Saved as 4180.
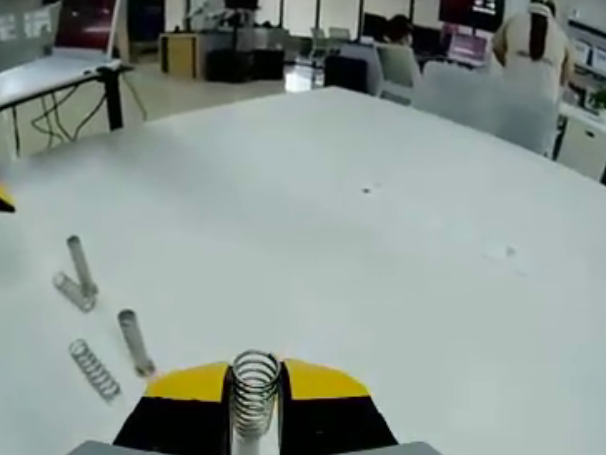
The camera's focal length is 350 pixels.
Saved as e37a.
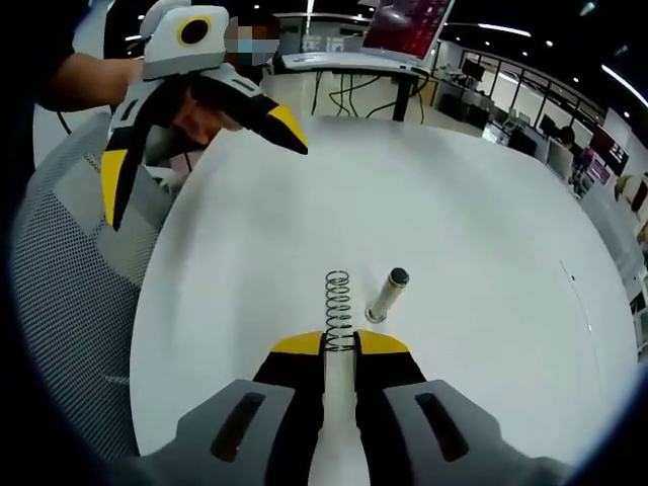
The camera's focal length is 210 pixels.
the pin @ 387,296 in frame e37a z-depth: 12.6 cm
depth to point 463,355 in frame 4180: 26.7 cm
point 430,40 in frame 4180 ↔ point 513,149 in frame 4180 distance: 459.6 cm
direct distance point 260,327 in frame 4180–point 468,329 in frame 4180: 19.0 cm
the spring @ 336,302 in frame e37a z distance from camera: 16.2 cm
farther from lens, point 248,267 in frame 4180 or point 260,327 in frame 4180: Point 248,267 in frame 4180
